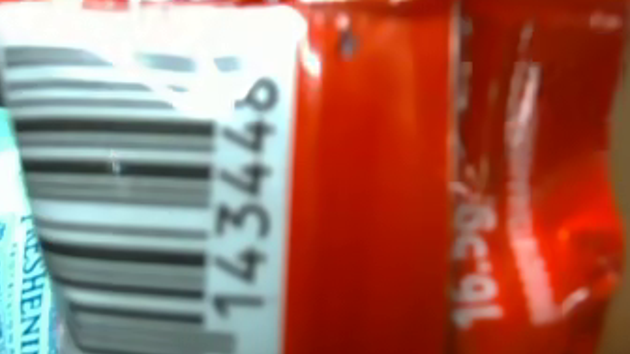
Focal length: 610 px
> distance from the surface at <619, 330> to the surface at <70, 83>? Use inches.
27.5 inches
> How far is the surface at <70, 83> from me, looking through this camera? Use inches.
2.5 inches
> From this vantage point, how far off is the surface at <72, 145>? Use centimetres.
6.2 centimetres
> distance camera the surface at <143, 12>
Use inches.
2.5 inches
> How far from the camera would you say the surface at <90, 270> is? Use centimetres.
6.3 centimetres
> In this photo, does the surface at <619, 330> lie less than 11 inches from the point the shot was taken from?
No
